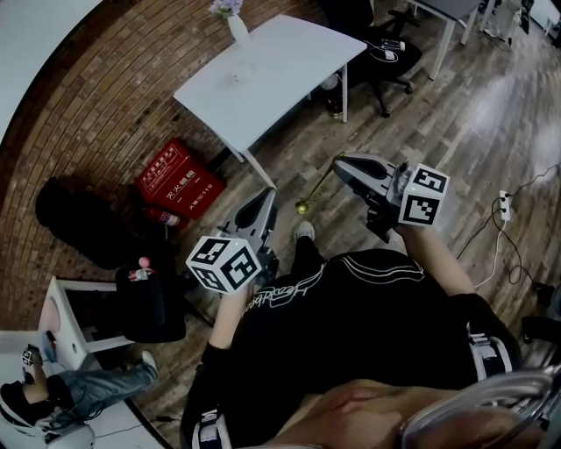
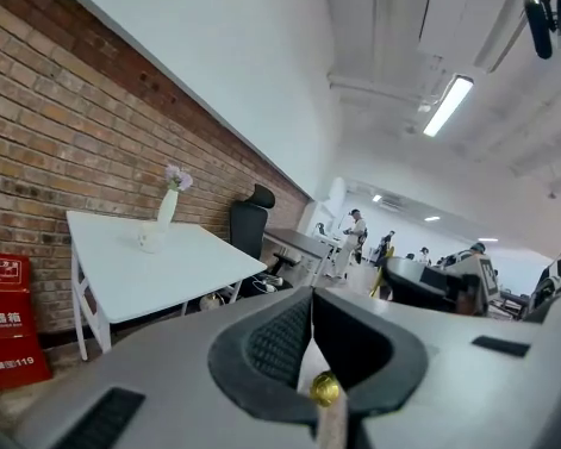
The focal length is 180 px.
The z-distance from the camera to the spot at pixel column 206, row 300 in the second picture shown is 4.1 ft.
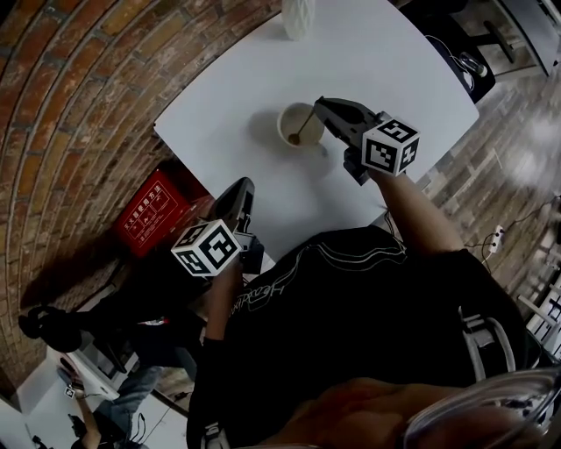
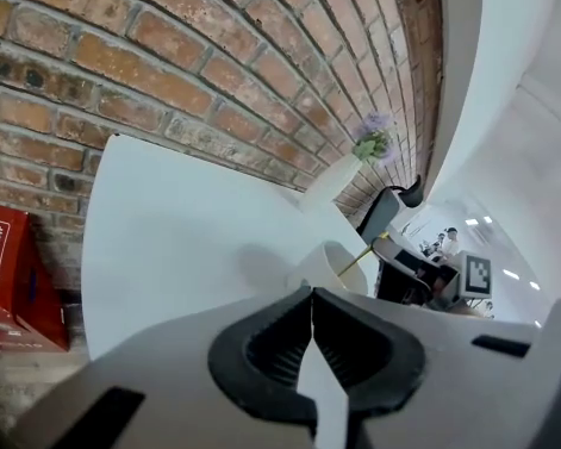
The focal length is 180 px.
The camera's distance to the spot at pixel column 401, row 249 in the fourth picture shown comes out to 0.7 ft.
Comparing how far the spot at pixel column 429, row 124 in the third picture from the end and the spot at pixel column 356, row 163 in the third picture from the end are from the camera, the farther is the spot at pixel column 356, row 163 in the third picture from the end.
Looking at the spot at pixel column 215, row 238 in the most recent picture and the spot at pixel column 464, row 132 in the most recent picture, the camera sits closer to the spot at pixel column 215, row 238 in the most recent picture.
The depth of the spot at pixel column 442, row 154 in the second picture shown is 8.5 ft.
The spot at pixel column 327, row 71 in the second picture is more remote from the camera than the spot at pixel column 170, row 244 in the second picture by 2.8 ft.
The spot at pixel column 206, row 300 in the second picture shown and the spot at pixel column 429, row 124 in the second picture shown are 10.7 ft apart.
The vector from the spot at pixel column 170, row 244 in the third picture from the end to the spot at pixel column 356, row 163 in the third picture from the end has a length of 11.6 ft.
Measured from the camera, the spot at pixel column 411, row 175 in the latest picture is 3.9 ft away.
